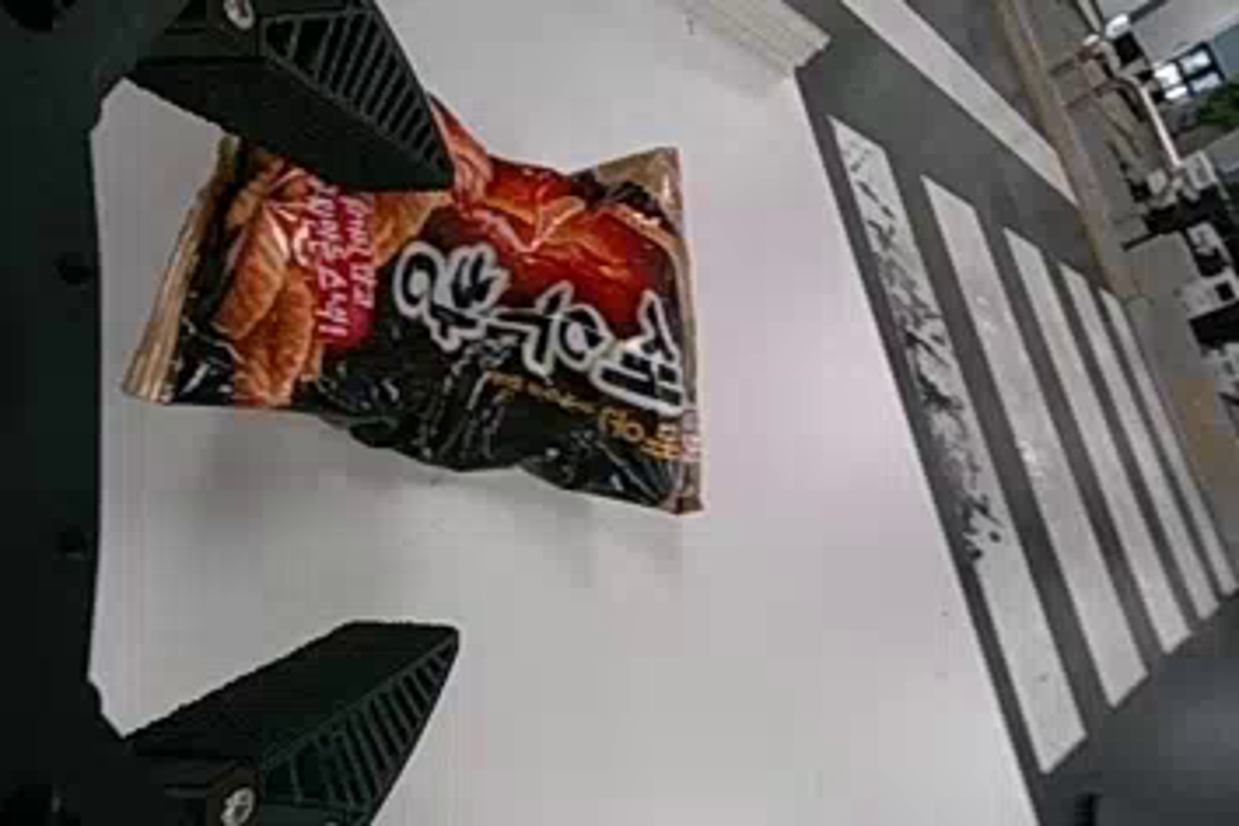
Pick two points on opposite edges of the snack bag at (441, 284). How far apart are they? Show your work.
Real span ≈ 17.1 cm
Opposite edges: (183, 231), (690, 337)
Span in the image = sqrt((690 - 183)^2 + (337 - 231)^2) = 518 px
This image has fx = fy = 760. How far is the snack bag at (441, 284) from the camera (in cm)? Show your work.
Depth = focal length * real span / span in the image = 760 * 17.1 / 518 = 25.1 cm
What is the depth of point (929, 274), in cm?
292.5
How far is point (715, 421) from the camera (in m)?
0.41
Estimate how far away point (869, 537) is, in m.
0.48
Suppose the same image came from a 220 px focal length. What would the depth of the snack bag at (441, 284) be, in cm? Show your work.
Depth = focal length * real span / span in the image = 220 * 17.1 / 518 = 7.3 cm
